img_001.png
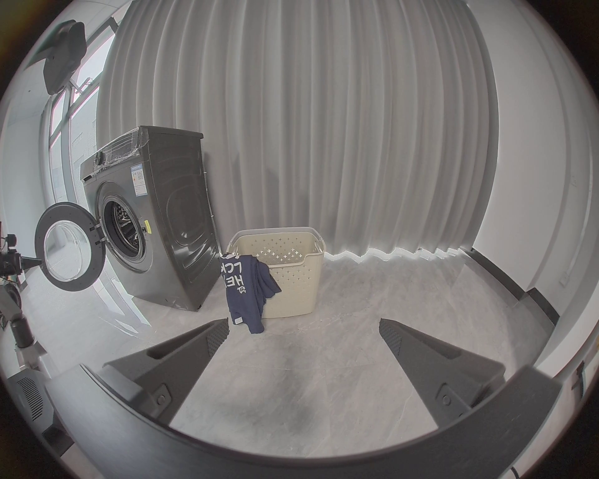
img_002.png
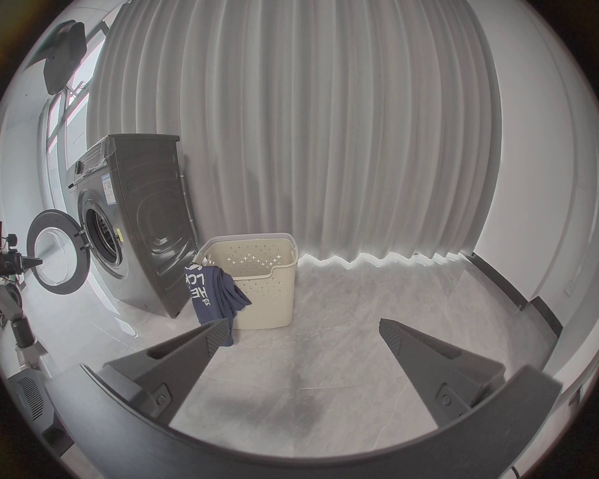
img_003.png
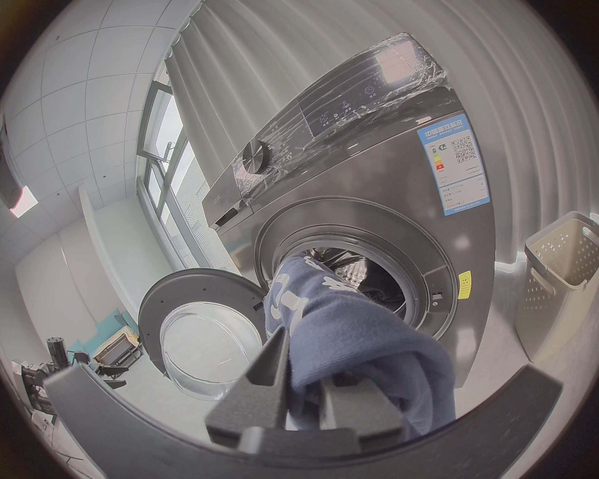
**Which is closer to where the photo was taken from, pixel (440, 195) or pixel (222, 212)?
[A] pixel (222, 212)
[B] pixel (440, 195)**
[B] pixel (440, 195)

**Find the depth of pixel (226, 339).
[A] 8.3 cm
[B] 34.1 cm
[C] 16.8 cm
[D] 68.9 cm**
[B] 34.1 cm

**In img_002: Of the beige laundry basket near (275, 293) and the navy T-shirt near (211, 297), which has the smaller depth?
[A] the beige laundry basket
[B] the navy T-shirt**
[B] the navy T-shirt

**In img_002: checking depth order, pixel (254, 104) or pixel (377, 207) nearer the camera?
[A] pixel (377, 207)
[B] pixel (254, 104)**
[B] pixel (254, 104)

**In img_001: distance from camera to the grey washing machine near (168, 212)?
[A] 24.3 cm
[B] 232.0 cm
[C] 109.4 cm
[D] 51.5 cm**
[D] 51.5 cm

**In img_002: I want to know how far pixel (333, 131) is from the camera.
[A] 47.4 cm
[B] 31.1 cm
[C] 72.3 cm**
[C] 72.3 cm

